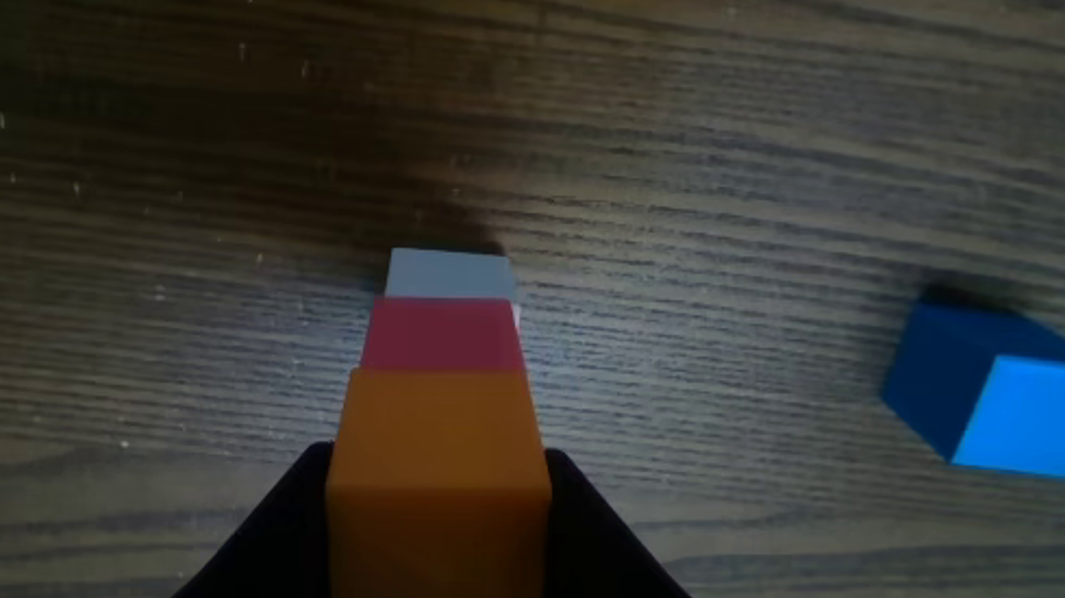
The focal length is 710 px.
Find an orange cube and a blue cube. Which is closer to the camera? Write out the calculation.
Orange cube: at (435, 477), depth ≈ 8.1 cm
Blue cube: at (1005, 394), depth ≈ 13.7 cm
Depths: 8.1 < 13.7
Closer to the camera: orange cube
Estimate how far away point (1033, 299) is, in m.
0.158
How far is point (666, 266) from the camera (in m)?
0.157
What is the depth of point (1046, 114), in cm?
14.5
